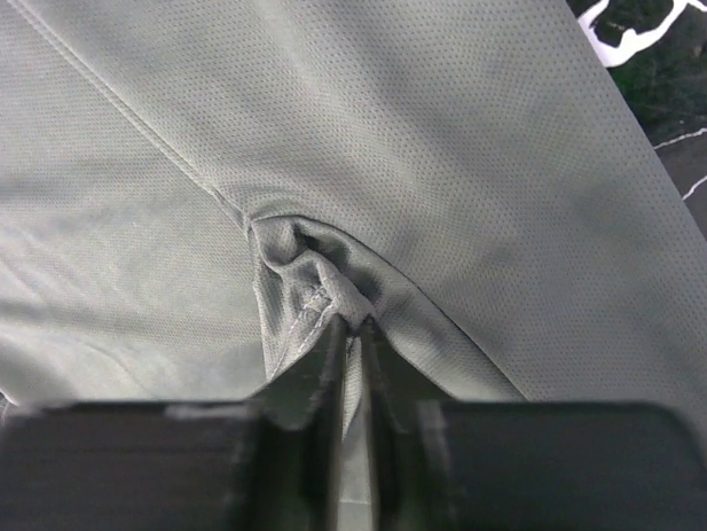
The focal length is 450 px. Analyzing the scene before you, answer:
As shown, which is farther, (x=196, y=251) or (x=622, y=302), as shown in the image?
(x=196, y=251)

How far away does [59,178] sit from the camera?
0.558ft

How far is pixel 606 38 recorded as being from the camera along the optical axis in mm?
103

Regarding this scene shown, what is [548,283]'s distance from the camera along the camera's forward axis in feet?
0.451

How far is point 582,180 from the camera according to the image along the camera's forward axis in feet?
0.392

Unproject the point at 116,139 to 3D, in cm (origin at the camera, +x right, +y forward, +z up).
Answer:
(-8.2, 15.6, 4.4)

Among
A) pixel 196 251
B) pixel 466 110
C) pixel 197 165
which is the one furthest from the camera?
pixel 196 251

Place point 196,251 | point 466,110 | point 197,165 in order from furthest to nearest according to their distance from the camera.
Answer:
1. point 196,251
2. point 197,165
3. point 466,110

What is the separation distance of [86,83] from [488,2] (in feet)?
0.416

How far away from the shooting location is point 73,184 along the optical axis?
170 mm

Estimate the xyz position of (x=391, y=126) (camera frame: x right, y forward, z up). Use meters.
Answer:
(0.010, 0.123, 0.038)

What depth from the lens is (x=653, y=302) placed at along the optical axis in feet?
0.434

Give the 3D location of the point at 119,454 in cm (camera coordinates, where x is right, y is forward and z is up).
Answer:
(-1.6, 3.1, -1.3)

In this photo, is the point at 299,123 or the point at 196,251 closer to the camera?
the point at 299,123

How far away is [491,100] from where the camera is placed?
4.55 inches

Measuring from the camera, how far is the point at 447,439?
3.6 centimetres

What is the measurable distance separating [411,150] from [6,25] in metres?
0.135

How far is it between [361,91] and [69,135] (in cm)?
11.0

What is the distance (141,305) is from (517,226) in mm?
154

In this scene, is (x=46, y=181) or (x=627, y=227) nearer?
(x=627, y=227)

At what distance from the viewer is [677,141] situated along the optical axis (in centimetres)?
10.9

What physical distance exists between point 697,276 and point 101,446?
143 millimetres

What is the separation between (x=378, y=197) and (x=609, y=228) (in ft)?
0.217
